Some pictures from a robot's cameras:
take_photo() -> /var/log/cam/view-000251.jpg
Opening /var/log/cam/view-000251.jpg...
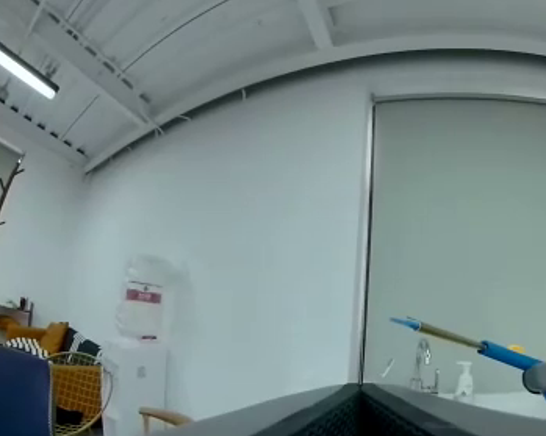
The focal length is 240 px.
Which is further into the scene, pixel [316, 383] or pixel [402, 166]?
pixel [402, 166]
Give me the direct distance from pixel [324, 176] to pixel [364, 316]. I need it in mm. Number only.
722
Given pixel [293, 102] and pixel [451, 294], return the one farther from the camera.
pixel [293, 102]
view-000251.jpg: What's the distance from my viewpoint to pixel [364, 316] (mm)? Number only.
937
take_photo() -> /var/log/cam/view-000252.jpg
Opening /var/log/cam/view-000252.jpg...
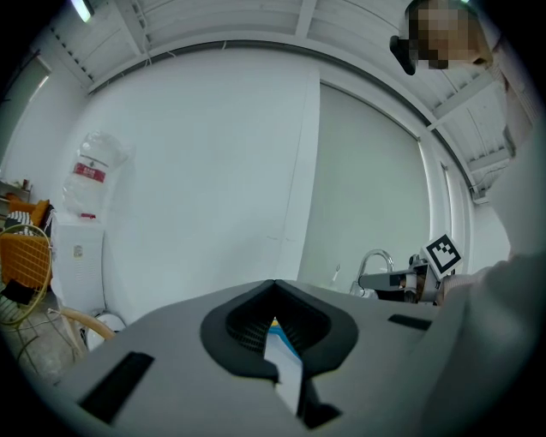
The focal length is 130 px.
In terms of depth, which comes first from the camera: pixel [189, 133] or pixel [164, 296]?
pixel [164, 296]
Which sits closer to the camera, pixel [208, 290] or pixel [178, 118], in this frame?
pixel [208, 290]
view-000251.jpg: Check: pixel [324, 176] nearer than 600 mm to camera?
no
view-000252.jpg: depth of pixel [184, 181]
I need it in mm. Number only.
494
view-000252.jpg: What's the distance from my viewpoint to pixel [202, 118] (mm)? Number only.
538
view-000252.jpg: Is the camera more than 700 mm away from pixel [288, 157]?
no
